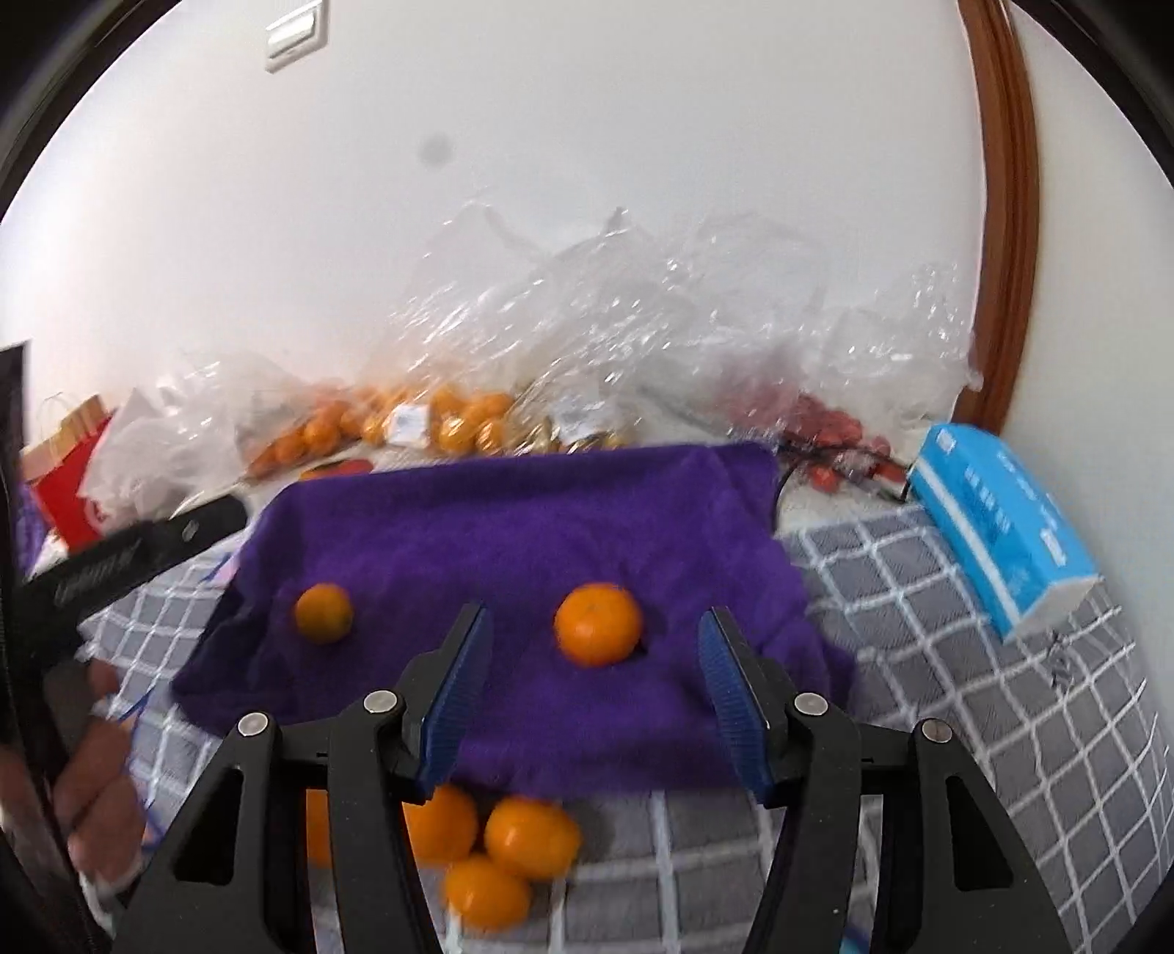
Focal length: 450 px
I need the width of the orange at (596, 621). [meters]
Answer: Approximately 0.041 m.
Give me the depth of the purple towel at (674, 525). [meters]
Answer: Approximately 0.288 m.
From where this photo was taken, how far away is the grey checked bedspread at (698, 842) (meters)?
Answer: Approximately 0.139 m.
